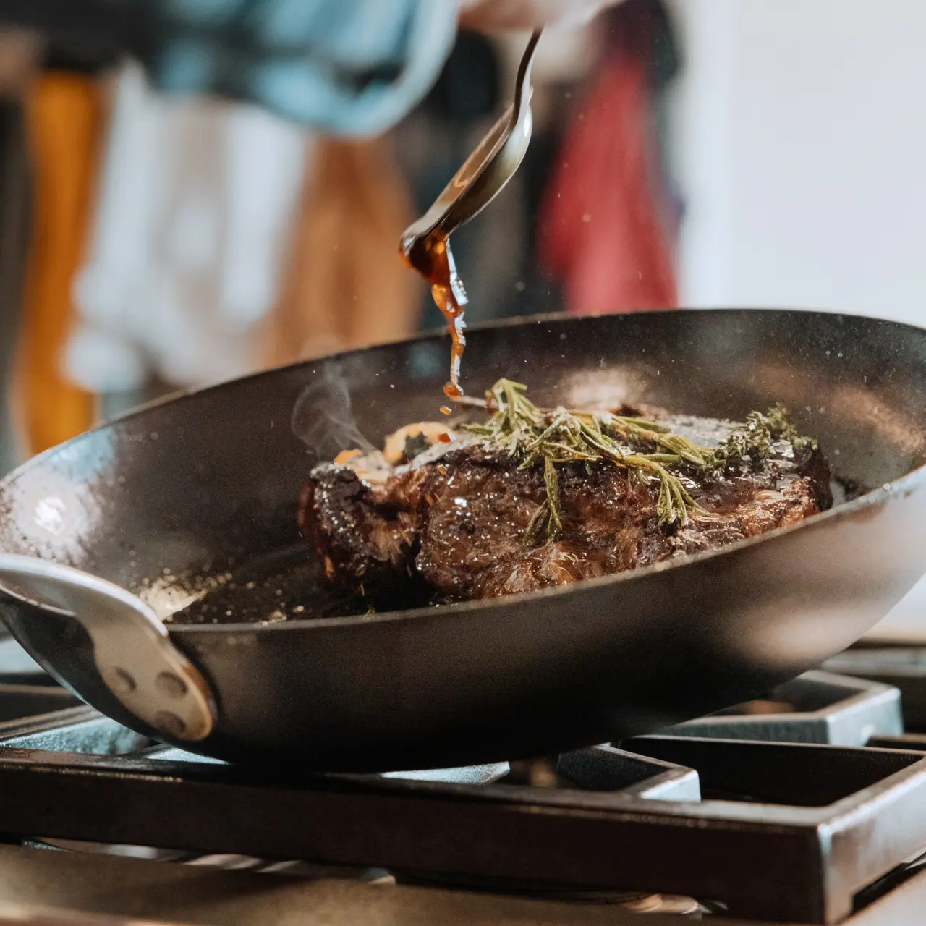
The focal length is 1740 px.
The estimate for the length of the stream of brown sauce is 2.0 inches.
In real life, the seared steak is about 6.2 inches long.
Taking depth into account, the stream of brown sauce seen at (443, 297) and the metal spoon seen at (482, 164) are 1.7 inches apart.
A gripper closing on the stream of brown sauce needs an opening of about 0.4 inches.
